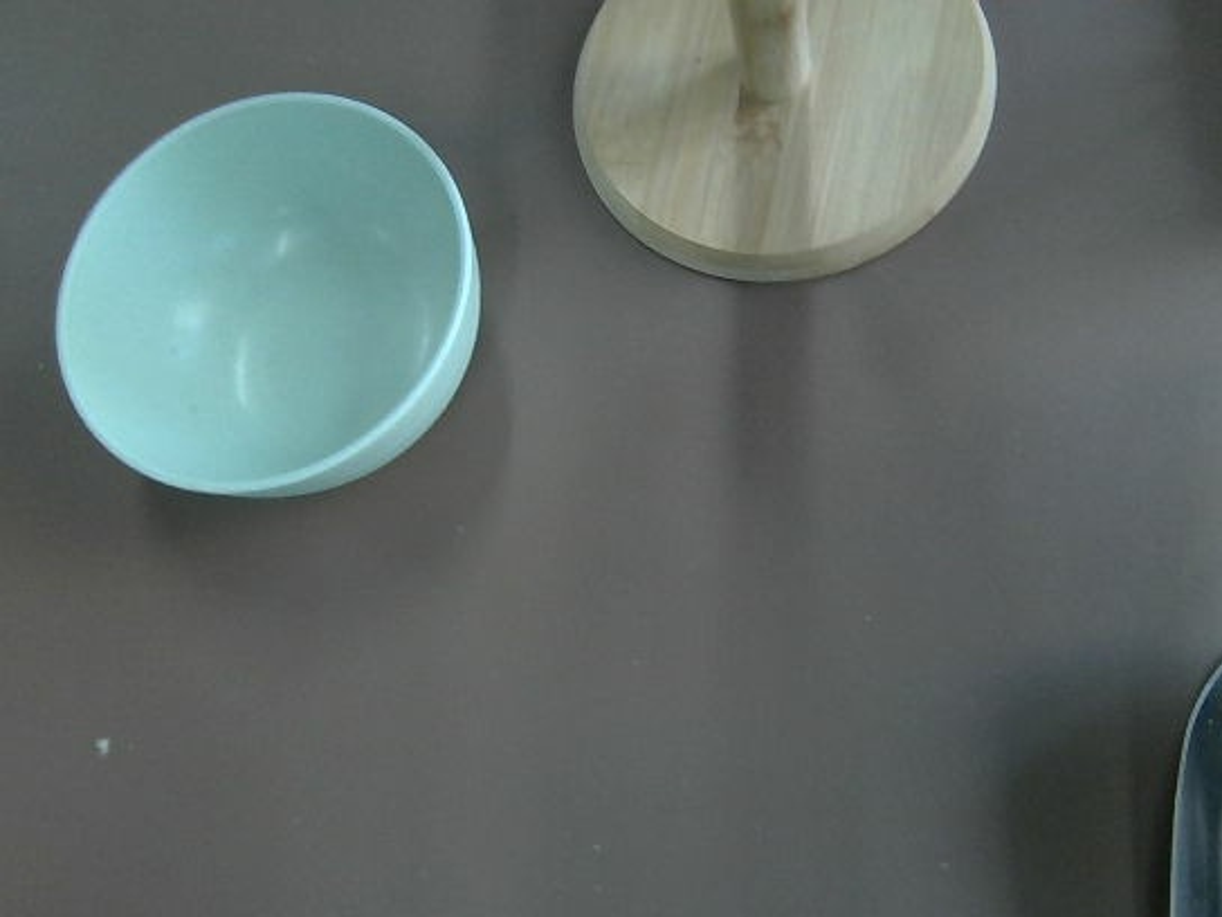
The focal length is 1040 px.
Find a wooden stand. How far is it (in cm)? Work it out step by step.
Location: (771, 140)
Opposite edges: (578, 140), (985, 140)
Span in the image = 985 − 578 = 407 px
True span ≈ 14.2 cm
Depth = focal length × true span ÷ span in the image = 1040 × 14.2 ÷ 407 = 36.3 cm
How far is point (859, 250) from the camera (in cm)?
35.3
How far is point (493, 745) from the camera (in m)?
0.335
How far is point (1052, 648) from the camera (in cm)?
32.0
